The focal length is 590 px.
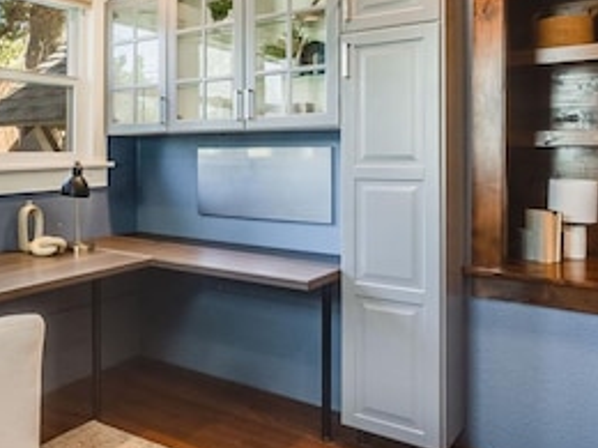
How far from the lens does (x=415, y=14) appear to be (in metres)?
2.54

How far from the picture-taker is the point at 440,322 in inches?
105

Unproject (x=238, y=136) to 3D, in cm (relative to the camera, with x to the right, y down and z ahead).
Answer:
(-36, -49, 332)

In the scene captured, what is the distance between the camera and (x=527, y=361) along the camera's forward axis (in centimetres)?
286

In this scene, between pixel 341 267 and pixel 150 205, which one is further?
pixel 150 205

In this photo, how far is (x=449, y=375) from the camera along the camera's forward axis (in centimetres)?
277

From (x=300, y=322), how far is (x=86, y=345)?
1.18 meters

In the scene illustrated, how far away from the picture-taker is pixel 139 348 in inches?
147

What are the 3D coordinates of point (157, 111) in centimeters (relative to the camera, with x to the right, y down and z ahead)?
(-79, -62, 318)

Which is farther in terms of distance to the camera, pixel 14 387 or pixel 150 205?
pixel 150 205

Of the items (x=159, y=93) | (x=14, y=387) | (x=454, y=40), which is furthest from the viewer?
(x=159, y=93)

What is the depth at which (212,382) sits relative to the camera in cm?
347

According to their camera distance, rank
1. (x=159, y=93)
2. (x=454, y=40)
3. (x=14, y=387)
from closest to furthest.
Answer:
(x=14, y=387) < (x=454, y=40) < (x=159, y=93)

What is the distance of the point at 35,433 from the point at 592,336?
6.93 ft

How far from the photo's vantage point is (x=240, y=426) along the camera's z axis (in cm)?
299

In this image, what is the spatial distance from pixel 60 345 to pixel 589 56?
2.76m

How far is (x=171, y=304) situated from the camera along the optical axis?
3.61 m

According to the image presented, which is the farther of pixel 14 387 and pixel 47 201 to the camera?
pixel 47 201

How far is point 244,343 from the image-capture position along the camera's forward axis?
11.3 ft

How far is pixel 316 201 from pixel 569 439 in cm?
133

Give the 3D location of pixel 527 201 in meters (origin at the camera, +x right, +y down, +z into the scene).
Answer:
(0.95, -0.13, 3.08)

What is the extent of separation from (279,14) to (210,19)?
0.41m

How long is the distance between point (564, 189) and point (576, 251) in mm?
273
